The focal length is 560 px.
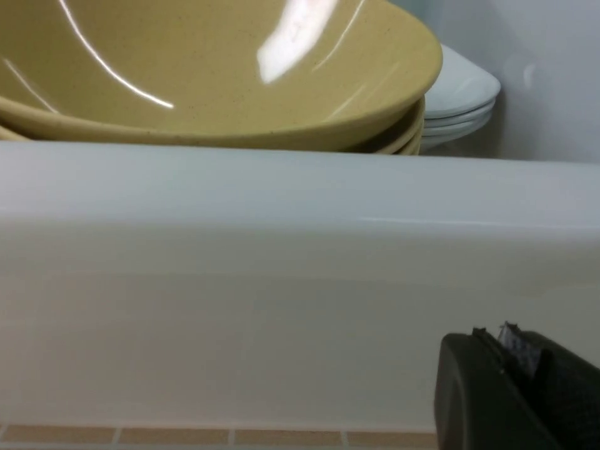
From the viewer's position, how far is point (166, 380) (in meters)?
0.198

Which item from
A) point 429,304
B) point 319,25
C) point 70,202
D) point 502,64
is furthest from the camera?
point 502,64

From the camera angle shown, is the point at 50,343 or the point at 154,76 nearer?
the point at 50,343

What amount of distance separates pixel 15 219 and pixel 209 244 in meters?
0.044

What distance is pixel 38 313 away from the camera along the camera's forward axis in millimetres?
163

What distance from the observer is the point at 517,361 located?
10.2 cm

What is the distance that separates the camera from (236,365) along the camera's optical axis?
19.1cm

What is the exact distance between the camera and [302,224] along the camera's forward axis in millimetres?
129

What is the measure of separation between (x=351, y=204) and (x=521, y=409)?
0.060 metres

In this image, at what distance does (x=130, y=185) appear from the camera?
133mm

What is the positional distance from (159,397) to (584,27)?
12.03 inches

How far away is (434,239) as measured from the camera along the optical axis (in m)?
0.133

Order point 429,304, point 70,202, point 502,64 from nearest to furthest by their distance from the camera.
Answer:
point 70,202, point 429,304, point 502,64

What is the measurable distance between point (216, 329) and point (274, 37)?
0.697 ft

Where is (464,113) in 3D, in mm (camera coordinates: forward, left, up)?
(384, -110, 75)

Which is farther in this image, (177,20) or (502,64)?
(502,64)

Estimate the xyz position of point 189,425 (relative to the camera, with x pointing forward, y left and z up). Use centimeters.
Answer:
(23.0, 4.6, -8.2)

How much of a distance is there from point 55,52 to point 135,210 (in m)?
0.206

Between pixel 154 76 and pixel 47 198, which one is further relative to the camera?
pixel 154 76

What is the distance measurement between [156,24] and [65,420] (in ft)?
0.721

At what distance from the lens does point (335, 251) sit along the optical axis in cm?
13.5

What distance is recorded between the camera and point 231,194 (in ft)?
0.436

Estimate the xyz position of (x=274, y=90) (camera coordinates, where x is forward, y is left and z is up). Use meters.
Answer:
(0.319, 0.015, 0.076)
